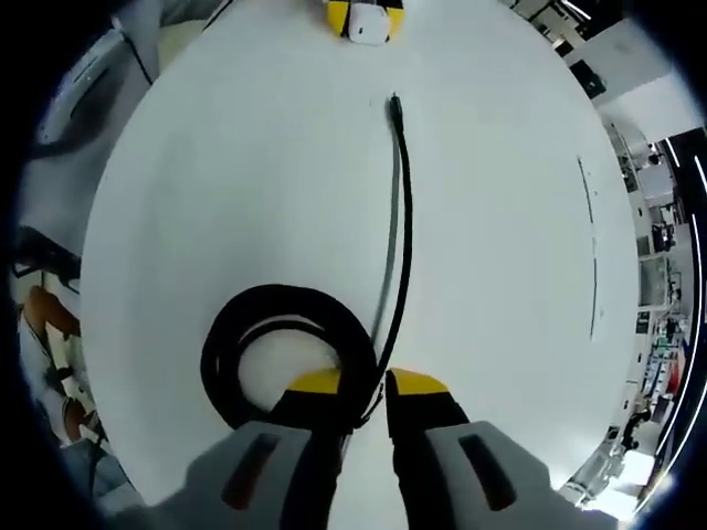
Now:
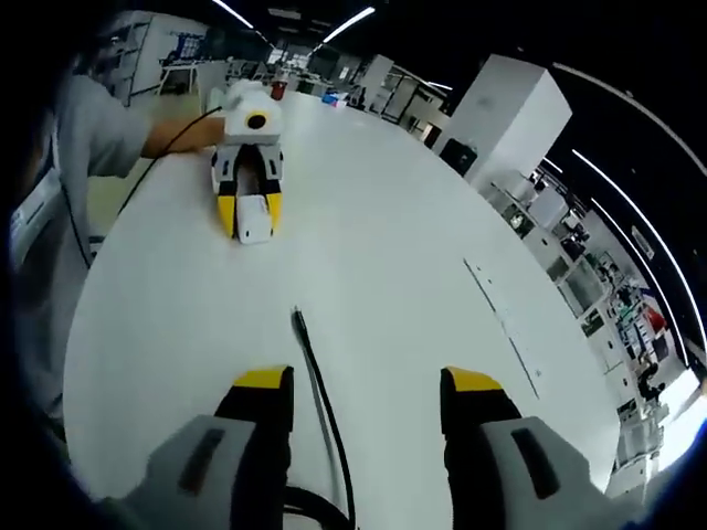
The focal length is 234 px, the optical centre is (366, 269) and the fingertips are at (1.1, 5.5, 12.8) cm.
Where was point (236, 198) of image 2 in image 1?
[351, 4]
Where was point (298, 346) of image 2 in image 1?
[389, 130]
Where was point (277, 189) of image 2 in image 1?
[400, 6]
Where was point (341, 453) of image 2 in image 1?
[406, 265]
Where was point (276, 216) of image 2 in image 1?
[396, 25]
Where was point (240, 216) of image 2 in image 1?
[353, 15]
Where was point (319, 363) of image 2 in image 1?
[409, 152]
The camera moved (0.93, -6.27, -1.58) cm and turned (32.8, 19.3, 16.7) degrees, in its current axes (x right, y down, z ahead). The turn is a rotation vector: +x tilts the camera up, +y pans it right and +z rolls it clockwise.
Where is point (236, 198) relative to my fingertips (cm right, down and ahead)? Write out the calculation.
Same point in image 1: (351, 4)
Lens distortion: too large to triangulate
Depth by eye ≈ 23.0 cm
Right of the camera ≈ -14.9 cm
Down from the camera ≈ -8.3 cm
From the fingertips = (right, down, depth) − fingertips = (-14.9, -8.3, 23.0) − (1.1, 5.5, 12.8) = (-16.0, -13.8, 10.2) cm
Is that point where the fingertips would close? no
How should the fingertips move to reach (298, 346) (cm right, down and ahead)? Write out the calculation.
Same point in image 1: (389, 130)
Lens distortion: too large to triangulate
Depth by eye ≈ 18.7 cm
Right of the camera ≈ -5.8 cm
Down from the camera ≈ 6.5 cm
From the fingertips = (right, down, depth) − fingertips = (-5.8, 6.5, 18.7) − (1.1, 5.5, 12.8) = (-6.9, 1.0, 5.9) cm
Is that point where the fingertips would close? no
